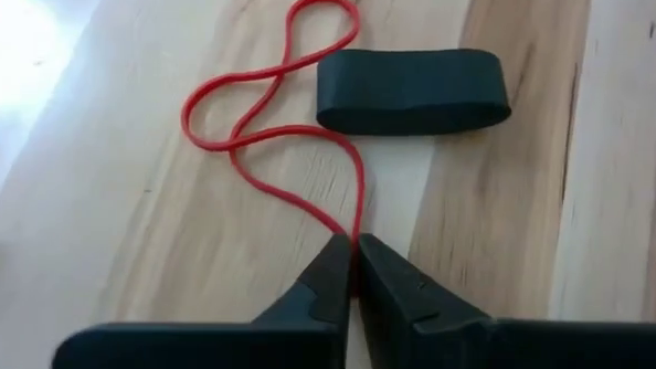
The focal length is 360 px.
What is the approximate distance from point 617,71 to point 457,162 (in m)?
0.068

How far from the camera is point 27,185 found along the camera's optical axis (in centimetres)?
11.5

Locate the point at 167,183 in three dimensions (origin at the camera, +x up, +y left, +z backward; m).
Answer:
(0.000, 0.052, -0.115)

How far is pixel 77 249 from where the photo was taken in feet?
0.361

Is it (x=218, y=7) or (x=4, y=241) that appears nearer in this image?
(x=4, y=241)

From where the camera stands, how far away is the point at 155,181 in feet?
0.379

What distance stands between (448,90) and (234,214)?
7.6 centimetres

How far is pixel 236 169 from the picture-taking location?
11.6cm

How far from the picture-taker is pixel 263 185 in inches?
4.51

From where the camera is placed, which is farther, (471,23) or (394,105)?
(471,23)

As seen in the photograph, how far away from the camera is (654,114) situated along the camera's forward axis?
12.3 centimetres

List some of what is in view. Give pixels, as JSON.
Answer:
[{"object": "red rubber band", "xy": [296, 130]}, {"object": "flat black band", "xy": [415, 90]}]

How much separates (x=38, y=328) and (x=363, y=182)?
10.8cm

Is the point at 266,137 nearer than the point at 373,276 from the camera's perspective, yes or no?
No

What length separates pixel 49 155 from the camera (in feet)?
0.386

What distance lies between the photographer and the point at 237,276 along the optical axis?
0.355ft

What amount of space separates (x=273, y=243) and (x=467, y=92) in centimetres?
7.5

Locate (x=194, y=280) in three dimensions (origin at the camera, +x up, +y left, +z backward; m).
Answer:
(-0.029, 0.041, -0.108)
